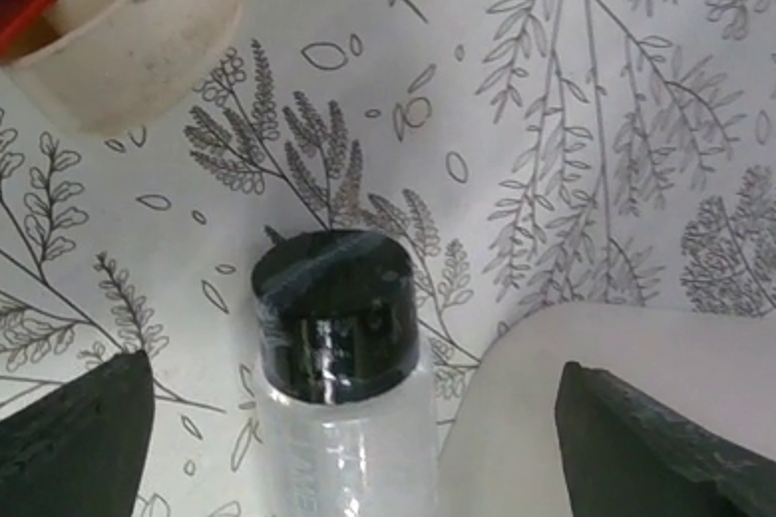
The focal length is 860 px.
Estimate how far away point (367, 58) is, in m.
0.16
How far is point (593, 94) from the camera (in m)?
0.19
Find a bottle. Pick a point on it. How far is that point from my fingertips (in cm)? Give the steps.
Where the fingertips would meet: at (351, 383), depth ~ 14.9 cm
Bottle: at (345, 376), depth ~ 14.9 cm
Ahead = object depth - fingertip depth = 14.9 - 14.9 = 0.0 cm
Right of the fingertips ~ -0.1 cm
Down from the fingertips ~ -0.1 cm
Total distance = sqrt(ahead**2 + right**2 + down**2) = sqrt(0.0**2 + (-0.1)**2 + (-0.1)**2) = 0.1 cm
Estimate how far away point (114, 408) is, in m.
0.13
